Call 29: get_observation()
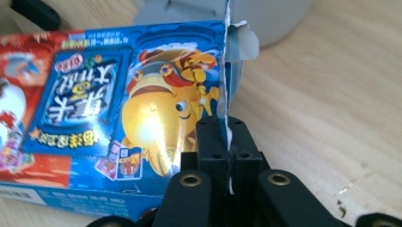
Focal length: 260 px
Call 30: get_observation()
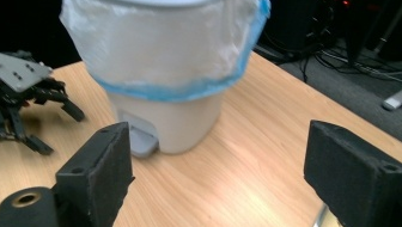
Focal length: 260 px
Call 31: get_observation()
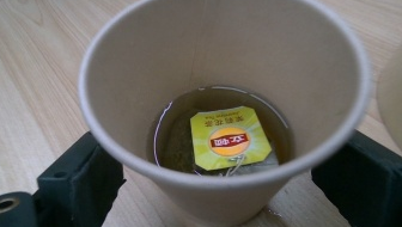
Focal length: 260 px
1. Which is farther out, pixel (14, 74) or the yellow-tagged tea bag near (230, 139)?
pixel (14, 74)
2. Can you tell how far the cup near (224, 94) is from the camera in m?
0.101 m
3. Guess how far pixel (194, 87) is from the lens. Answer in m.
0.102 m
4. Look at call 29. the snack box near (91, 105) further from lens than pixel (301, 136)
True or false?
false
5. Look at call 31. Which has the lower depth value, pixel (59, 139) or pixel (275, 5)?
pixel (275, 5)
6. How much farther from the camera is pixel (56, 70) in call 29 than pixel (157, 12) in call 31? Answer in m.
0.061 m
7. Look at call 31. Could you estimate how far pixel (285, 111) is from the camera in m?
0.092 m
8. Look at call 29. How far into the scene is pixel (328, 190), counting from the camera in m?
0.163 m
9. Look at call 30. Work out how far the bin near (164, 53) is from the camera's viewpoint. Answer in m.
0.270 m
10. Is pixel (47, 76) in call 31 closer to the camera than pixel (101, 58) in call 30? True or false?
true
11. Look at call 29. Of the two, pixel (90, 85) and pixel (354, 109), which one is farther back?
pixel (354, 109)
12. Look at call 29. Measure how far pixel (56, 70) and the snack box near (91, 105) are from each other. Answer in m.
0.036 m
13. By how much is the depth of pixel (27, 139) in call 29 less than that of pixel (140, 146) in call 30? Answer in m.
0.249 m
